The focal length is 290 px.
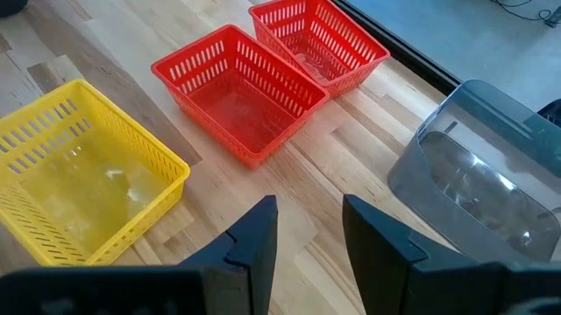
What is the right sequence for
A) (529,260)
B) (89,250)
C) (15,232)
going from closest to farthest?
(15,232) < (89,250) < (529,260)

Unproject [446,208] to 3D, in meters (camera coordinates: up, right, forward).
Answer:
(-0.046, 0.149, 0.261)

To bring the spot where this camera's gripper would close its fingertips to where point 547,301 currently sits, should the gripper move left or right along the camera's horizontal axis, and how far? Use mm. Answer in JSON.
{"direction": "right", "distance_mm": 23}

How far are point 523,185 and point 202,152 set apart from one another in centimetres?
38.3

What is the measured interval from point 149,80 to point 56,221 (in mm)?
185

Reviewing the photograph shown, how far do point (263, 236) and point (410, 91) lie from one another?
0.394 m

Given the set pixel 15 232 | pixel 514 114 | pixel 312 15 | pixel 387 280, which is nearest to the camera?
pixel 387 280

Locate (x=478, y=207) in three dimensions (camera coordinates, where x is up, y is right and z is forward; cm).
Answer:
(-5.5, 21.7, 31.7)

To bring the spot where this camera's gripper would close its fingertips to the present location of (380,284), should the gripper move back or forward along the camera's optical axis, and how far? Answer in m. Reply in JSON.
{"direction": "back", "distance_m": 0.035}

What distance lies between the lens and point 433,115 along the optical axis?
30.1 cm

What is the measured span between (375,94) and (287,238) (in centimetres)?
23.4

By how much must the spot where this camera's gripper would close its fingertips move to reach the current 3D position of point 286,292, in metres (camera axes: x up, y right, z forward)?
(-0.099, -0.010, 0.139)

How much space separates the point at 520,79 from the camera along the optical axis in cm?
199.5

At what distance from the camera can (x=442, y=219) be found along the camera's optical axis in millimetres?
279

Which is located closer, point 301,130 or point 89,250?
point 89,250

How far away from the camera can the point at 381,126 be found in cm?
35.8

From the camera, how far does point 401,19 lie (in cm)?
215.5

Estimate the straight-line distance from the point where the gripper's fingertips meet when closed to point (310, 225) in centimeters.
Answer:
18.0

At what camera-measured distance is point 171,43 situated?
1.260ft

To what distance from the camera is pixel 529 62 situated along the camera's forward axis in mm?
2113

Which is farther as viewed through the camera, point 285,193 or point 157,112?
point 157,112

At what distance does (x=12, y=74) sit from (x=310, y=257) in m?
0.393

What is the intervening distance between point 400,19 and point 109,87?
233.1 centimetres

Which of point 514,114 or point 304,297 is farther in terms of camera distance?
point 514,114

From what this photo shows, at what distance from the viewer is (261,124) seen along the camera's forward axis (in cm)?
33.3

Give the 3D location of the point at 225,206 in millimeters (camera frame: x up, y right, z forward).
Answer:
(-47, -59, 280)

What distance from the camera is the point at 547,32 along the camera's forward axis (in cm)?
236.0
